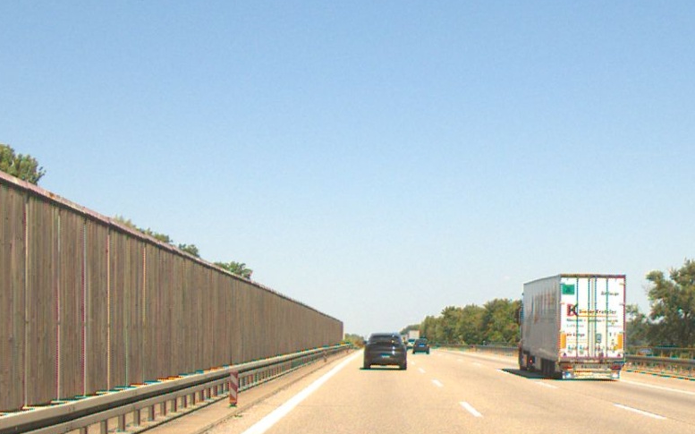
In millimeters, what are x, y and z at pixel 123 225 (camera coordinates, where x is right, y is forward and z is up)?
(-4165, 27456, -158)

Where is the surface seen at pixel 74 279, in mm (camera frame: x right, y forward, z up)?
(-4320, 23299, -956)

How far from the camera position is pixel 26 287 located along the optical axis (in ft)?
65.7

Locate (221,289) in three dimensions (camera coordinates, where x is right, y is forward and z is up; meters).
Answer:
(-3.81, 44.14, -2.12)

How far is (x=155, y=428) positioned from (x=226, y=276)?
76.9ft

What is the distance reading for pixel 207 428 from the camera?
22762 mm

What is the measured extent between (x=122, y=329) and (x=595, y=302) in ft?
100

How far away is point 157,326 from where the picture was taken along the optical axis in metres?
31.7

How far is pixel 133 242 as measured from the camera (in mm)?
28728

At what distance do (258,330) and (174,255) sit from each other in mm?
23138

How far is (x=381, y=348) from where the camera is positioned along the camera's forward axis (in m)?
64.5

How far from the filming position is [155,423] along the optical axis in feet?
76.3

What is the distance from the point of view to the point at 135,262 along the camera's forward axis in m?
29.0

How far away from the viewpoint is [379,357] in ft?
211

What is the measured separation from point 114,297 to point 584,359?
103 ft

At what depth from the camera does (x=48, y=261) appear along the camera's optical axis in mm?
21379
